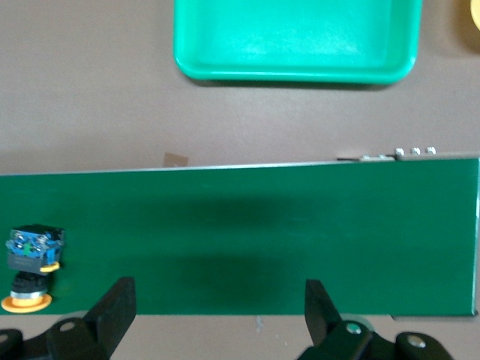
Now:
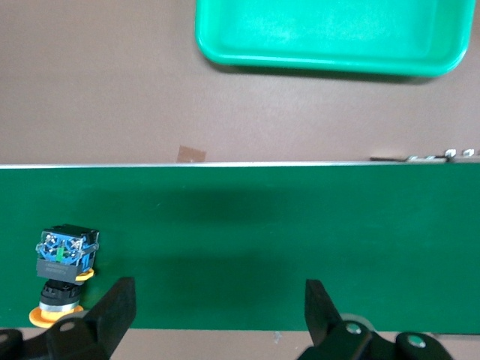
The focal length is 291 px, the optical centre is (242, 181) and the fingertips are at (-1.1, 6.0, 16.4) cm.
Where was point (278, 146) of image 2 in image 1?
[253, 150]
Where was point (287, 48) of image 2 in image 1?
[257, 62]
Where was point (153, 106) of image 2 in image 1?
[140, 118]
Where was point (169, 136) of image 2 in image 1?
[155, 145]
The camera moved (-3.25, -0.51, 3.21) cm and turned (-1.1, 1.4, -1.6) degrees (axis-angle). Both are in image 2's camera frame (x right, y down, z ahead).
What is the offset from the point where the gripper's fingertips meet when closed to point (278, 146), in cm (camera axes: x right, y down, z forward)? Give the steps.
Match in image 1: (253, 150)
Lens distortion: small
Corrected for the turn = (253, 150) rotated by (1.1, -1.4, 1.6) degrees = (247, 145)
Disparity in x = 247 - 278 = -31 px
Pixels from centre = 247 - 242 = 5 px
Depth = (focal length * move right - pixels from centre * move ahead) / disparity = (291 * (-3.25) - 5 * 3.21) / (-31) = (-945.75 - 16.05) / (-31) = -961.8 / (-31) = 31.0 cm
Right of the camera = (x - centre x) * depth / focal length = (278 - 242) * 31.0 / 291 = 3.8 cm
Down from the camera = (y - centre y) * depth / focal length = (146 - 181) * 31.0 / 291 = -3.7 cm
Offset = (right, down, depth) - fingertips = (3.8, -3.7, 31.0) - (-1.1, 6.0, 16.4) = (4.9, -9.7, 14.6) cm
If I closed now, would that point be between the fingertips? no
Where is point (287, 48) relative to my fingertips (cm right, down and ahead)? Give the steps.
Match in image 1: (257, 62)
Lens distortion: small
Corrected for the turn = (257, 62) rotated by (1.1, -1.4, 1.6) degrees = (253, 56)
Disparity in x = 253 - 287 = -34 px
Pixels from centre = 253 - 242 = 11 px
Depth = (focal length * move right - pixels from centre * move ahead) / disparity = (291 * (-3.25) - 11 * 3.21) / (-34) = (-945.75 - 35.31) / (-34) = -981.06 / (-34) = 28.9 cm
Right of the camera: about 4.6 cm
Down from the camera: about -13.3 cm
Offset = (right, down, depth) - fingertips = (4.6, -13.3, 28.9) - (-1.1, 6.0, 16.4) = (5.7, -19.3, 12.5) cm
If I closed now, would that point be between the fingertips? no
